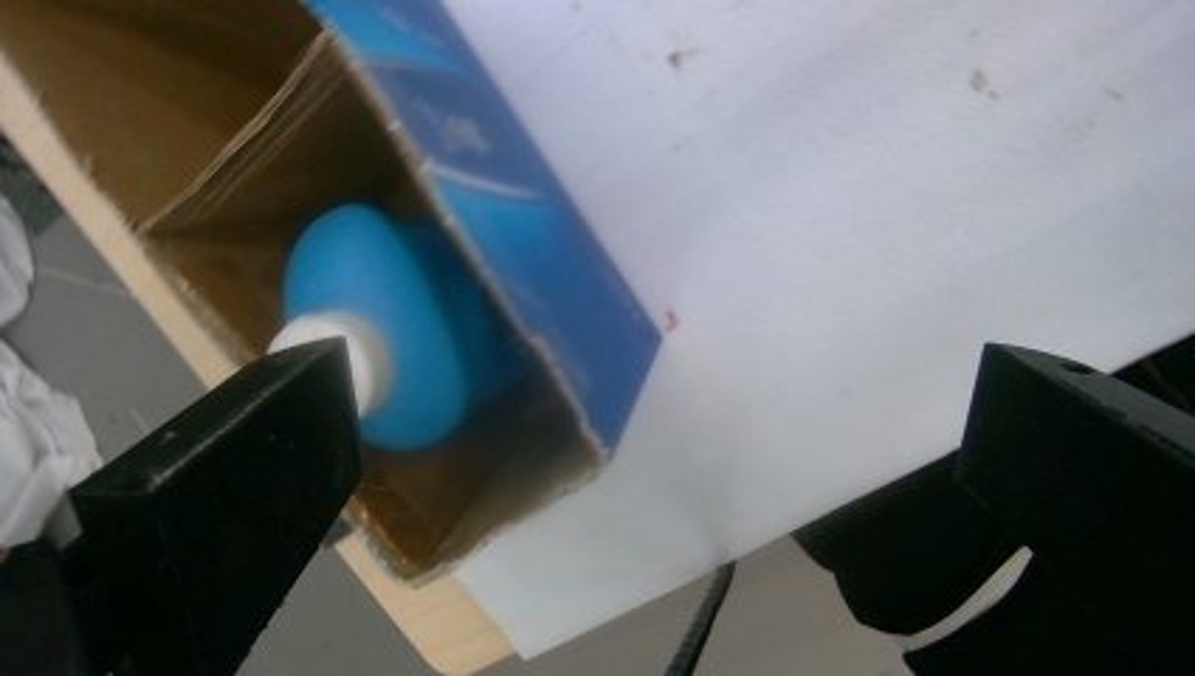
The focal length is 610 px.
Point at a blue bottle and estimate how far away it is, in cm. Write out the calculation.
Pixel: (379, 288)
Opposite edges: (310, 228), (458, 424)
Size in the image = sqrt((458 - 310)**2 + (424 - 228)**2) = 246 px
True size ~ 7.9 cm
Depth = focal length * true size / size in the image = 610 * 7.9 / 246 = 19.6 cm
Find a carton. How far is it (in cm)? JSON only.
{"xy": [395, 125], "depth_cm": 17.9}
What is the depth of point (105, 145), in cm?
20.9
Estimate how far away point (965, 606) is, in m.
0.445
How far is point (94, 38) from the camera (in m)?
0.229
